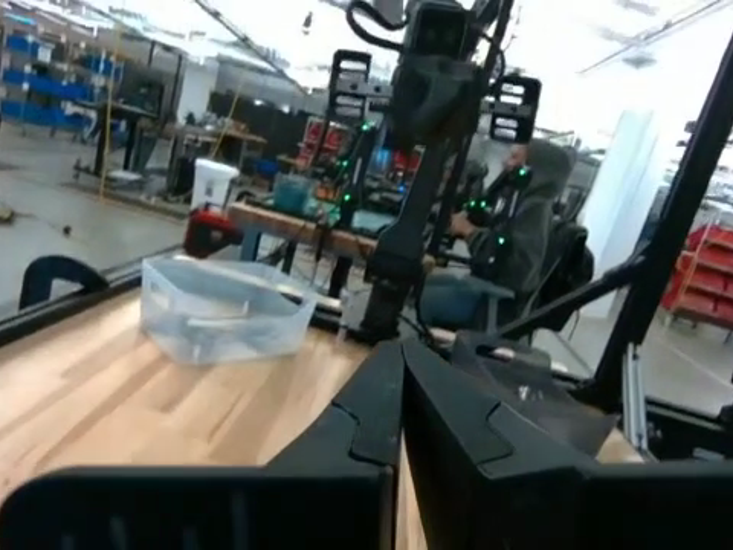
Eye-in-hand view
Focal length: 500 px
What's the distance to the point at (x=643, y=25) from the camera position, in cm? 448.6
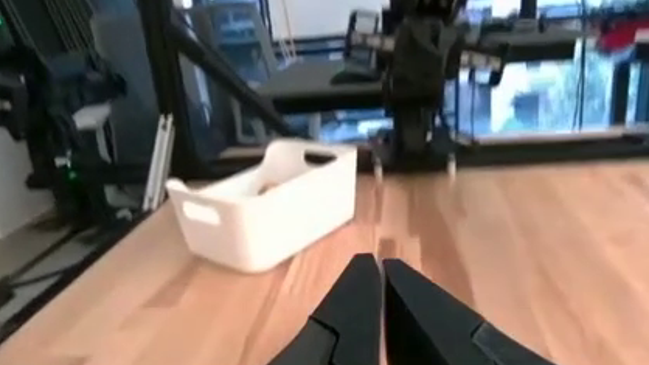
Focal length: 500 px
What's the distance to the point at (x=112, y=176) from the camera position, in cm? 85.5
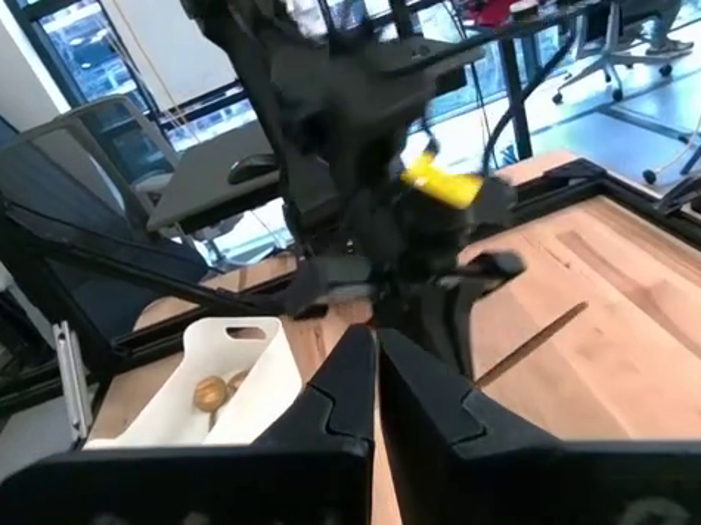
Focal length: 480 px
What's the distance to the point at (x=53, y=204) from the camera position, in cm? 183.2
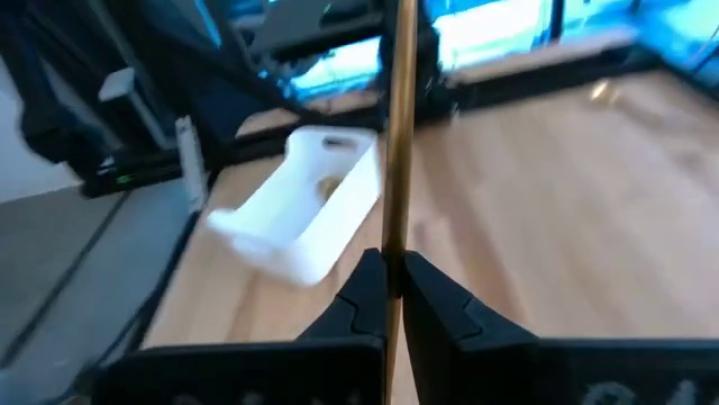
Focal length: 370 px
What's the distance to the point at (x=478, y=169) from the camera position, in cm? 48.9
